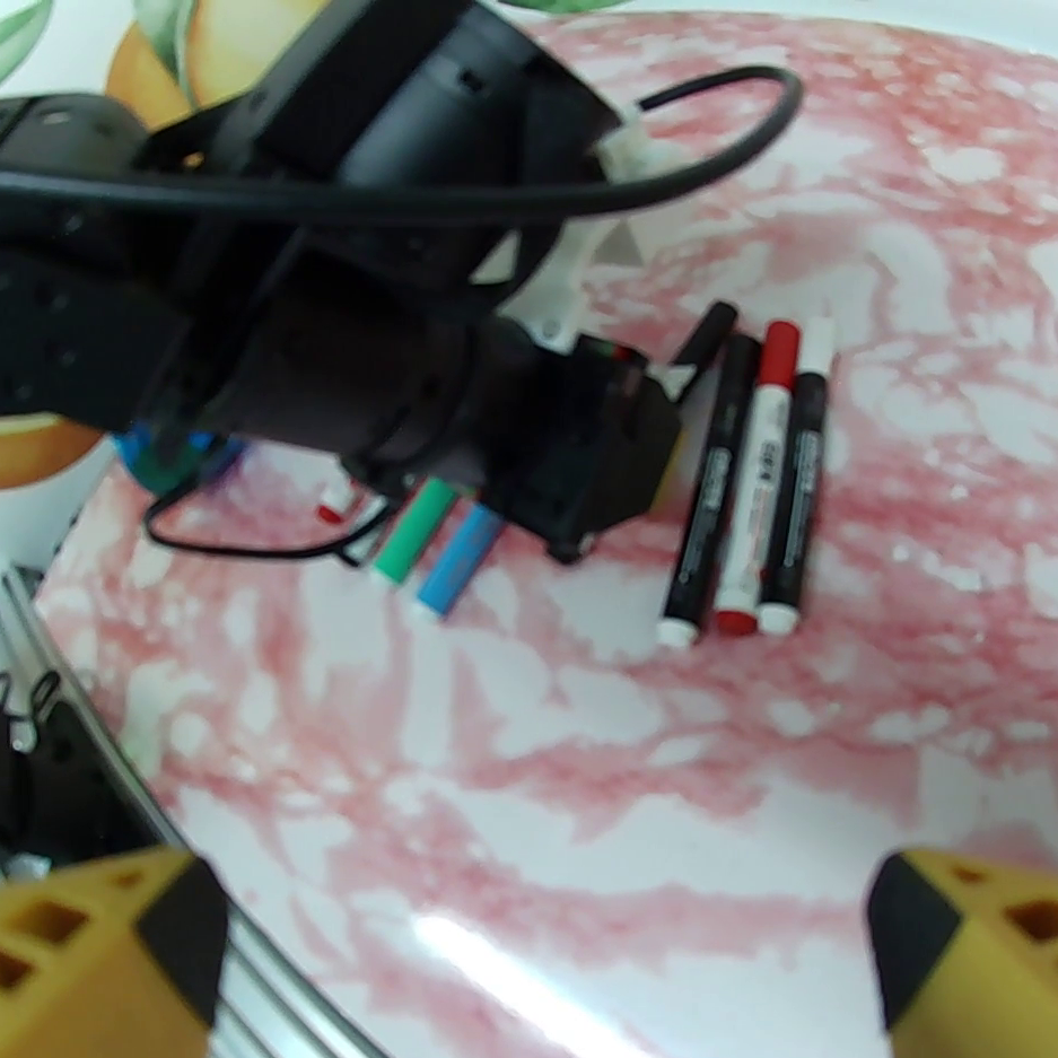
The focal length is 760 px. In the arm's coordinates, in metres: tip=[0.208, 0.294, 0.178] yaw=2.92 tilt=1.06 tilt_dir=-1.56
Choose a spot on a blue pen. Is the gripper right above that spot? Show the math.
Blue pen: at (444, 579)
Where the gripper would land: (751, 924)
Error right in the picture ≈ -0.116 m
Error up in the picture ≈ 0.152 m
Picture right, in the arm's axes = (cos(yaw), sin(yaw)) = (cos(2.92), sin(2.92)) = (-0.976, 0.220)
Picture up, in the arm's axes = (-sin(yaw), cos(yaw)) = (-0.220, -0.976)
Move = error right × picture right + error up × picture up = -0.116 × (-0.976, 0.220) + 0.152 × (-0.220, -0.976) = (0.080, -0.174) m
Target = tip + move = (0.208, 0.294) + (0.080, -0.174) = (0.288, 0.120) m
Distance to move = √(0.080² + (-0.174)²) = 0.192 m
Lined up (within 0.02 m)? 0.192 ≥ 0.02, so no
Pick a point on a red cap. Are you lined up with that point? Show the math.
Red cap: at (780, 343)
Where the gripper would land: (751, 924)
Error right in the picture ≈ 0.047 m
Error up in the picture ≈ 0.230 m
Picture right, in the arm's axes = (cos(yaw), sin(yaw)) = (cos(2.92), sin(2.92)) = (-0.976, 0.220)
Picture up, in the arm's axes = (-sin(yaw), cos(yaw)) = (-0.220, -0.976)
Move = error right × picture right + error up × picture up = 0.047 × (-0.976, 0.220) + 0.230 × (-0.220, -0.976) = (-0.096, -0.214) m
Target = tip + move = (0.208, 0.294) + (-0.096, -0.214) = (0.112, 0.080) m
Distance to move = √((-0.096)² + (-0.214)²) = 0.235 m
Lined up (within 0.02 m)? 0.235 ≥ 0.02, so no
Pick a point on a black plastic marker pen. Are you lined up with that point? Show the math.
Black plastic marker pen: at (690, 587)
Where the gripper would land: (751, 924)
Error right in the picture ≈ -0.009 m
Error up in the picture ≈ 0.126 m
Picture right, in the arm's axes = (cos(yaw), sin(yaw)) = (cos(2.92), sin(2.92)) = (-0.976, 0.220)
Picture up, in the arm's axes = (-sin(yaw), cos(yaw)) = (-0.220, -0.976)
Move = error right × picture right + error up × picture up = -0.009 × (-0.976, 0.220) + 0.126 × (-0.220, -0.976) = (-0.019, -0.125) m
Target = tip + move = (0.208, 0.294) + (-0.019, -0.125) = (0.189, 0.169) m
Distance to move = √((-0.019)² + (-0.125)²) = 0.126 m
Lined up (within 0.02 m)? 0.126 ≥ 0.02, so no
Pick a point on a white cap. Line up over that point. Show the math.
White cap: at (776, 620)
Where the gripper would land: (751, 924)
Error right in the picture ≈ 0.021 m
Error up in the picture ≈ 0.107 m
Picture right, in the arm's axes = (cos(yaw), sin(yaw)) = (cos(2.92), sin(2.92)) = (-0.976, 0.220)
Picture up, in the arm's axes = (-sin(yaw), cos(yaw)) = (-0.220, -0.976)
Move = error right × picture right + error up × picture up = 0.021 × (-0.976, 0.220) + 0.107 × (-0.220, -0.976) = (-0.044, -0.100) m
Target = tip + move = (0.208, 0.294) + (-0.044, -0.100) = (0.164, 0.194) m
Distance to move = √((-0.044)² + (-0.100)²) = 0.109 m
Lined up before moving (within 0.02 m)? 0.109 ≥ 0.02, so no
